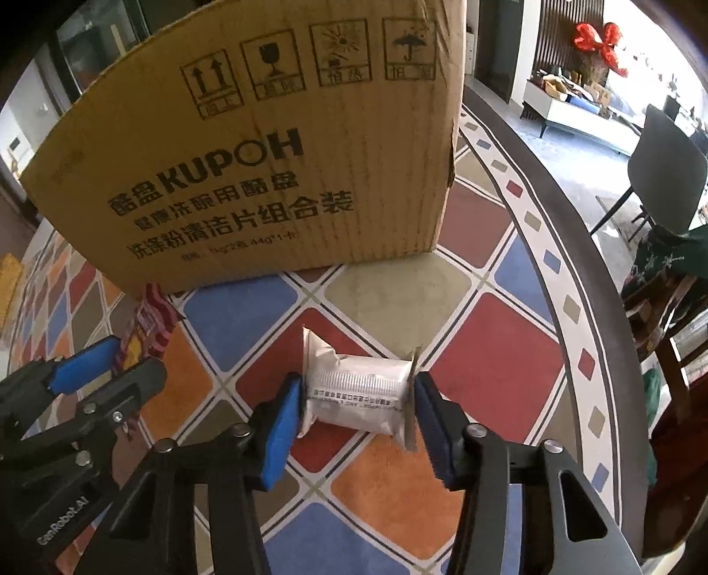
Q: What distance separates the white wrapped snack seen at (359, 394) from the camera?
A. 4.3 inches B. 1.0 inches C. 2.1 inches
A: A
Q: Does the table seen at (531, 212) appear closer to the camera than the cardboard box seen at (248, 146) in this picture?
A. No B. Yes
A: A
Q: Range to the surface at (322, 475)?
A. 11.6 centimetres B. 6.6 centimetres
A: A
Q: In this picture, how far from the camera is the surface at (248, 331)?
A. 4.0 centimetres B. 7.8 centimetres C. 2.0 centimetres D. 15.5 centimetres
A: D
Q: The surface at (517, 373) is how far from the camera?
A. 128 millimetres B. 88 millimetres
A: A
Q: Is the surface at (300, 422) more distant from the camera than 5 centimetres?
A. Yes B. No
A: A
